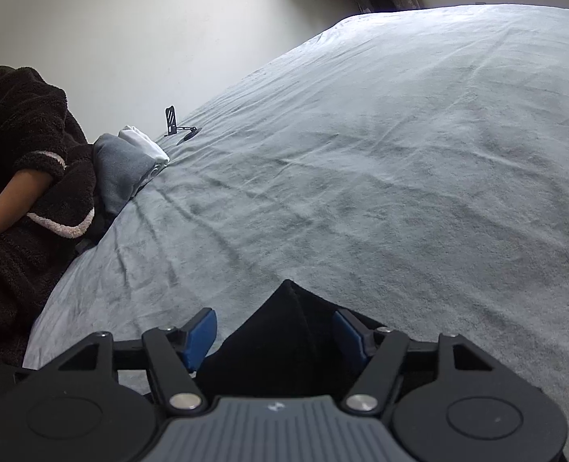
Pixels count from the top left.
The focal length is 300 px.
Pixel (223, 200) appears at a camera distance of 35 cm.
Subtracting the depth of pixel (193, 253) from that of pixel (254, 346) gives -16 cm.
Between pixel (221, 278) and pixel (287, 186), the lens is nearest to pixel (221, 278).
